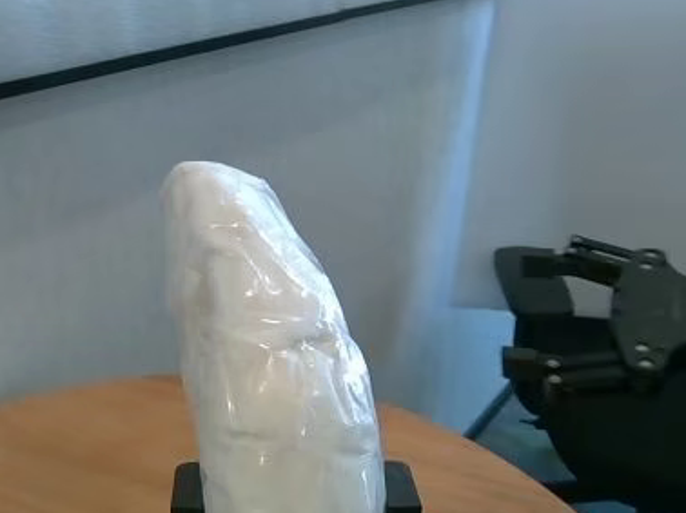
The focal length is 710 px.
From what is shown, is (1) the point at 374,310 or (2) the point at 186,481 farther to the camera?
(1) the point at 374,310

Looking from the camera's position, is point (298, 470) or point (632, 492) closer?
point (298, 470)

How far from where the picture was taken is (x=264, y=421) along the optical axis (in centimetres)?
14.9

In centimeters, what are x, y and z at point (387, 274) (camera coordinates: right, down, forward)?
(6.7, 2.9, 114.5)

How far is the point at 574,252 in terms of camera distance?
1.432ft

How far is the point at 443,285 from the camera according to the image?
4.458ft

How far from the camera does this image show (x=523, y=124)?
1.230 m

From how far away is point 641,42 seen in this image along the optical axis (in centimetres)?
112.2

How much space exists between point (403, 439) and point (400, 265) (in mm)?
669

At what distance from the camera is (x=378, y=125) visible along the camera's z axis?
1003mm

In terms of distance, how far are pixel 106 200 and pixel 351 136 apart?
0.408 metres

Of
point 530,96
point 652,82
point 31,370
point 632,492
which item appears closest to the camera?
point 31,370

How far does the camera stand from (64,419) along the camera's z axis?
53.0 centimetres

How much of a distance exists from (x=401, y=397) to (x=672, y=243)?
20.08 inches

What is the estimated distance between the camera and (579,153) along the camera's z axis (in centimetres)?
121.0

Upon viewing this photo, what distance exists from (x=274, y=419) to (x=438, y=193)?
1.107 meters

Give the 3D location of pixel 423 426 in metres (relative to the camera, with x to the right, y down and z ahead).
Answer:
(0.058, 0.126, 0.531)

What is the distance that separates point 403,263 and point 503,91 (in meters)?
0.329

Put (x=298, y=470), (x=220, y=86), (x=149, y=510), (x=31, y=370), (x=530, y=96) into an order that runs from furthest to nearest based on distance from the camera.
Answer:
(x=530, y=96)
(x=220, y=86)
(x=31, y=370)
(x=149, y=510)
(x=298, y=470)

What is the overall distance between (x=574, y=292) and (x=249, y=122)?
736 mm

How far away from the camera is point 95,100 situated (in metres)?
0.588

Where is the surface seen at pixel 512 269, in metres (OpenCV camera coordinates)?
(0.266, 0.021, 1.179)

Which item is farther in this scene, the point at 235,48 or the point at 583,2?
the point at 583,2
